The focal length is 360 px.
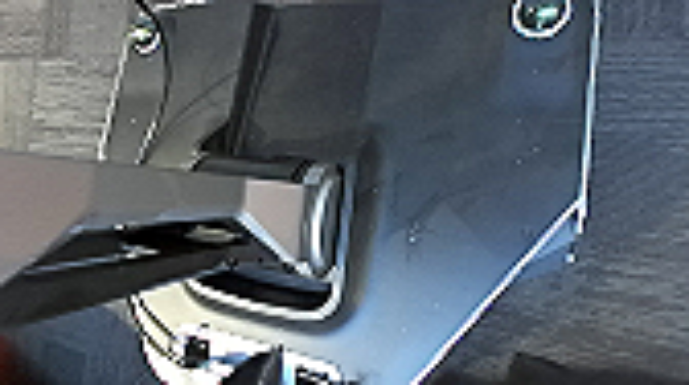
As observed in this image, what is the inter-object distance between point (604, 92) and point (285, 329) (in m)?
0.620

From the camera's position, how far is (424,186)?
39.4cm

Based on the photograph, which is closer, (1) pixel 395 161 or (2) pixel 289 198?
(2) pixel 289 198

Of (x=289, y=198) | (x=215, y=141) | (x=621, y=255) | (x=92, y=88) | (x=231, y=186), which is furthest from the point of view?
(x=92, y=88)

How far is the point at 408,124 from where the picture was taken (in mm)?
410

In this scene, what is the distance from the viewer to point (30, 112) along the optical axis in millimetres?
1047

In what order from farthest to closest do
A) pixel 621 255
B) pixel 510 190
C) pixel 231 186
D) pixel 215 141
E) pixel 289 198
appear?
pixel 621 255 → pixel 215 141 → pixel 510 190 → pixel 289 198 → pixel 231 186

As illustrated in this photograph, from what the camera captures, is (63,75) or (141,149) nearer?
(141,149)

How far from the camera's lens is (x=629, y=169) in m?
0.562

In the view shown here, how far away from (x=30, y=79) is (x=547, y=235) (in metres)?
1.368

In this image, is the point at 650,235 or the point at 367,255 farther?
the point at 650,235

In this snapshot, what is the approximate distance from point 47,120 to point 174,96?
772 mm

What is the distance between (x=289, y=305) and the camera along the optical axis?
40.8cm

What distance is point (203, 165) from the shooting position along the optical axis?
391mm

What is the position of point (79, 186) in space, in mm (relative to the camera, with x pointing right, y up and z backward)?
(-119, 4, -166)

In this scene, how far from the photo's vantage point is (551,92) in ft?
1.204

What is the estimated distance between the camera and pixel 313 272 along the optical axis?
14.23 inches

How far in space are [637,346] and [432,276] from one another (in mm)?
427

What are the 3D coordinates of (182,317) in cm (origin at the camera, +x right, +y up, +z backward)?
(-20.5, -16.5, -48.2)

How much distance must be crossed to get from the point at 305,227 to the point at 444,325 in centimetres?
17.8

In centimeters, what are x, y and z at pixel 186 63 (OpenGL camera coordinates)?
(-22.0, 19.7, -53.2)

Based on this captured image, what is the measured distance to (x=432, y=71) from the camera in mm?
410

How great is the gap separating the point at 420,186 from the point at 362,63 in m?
0.194
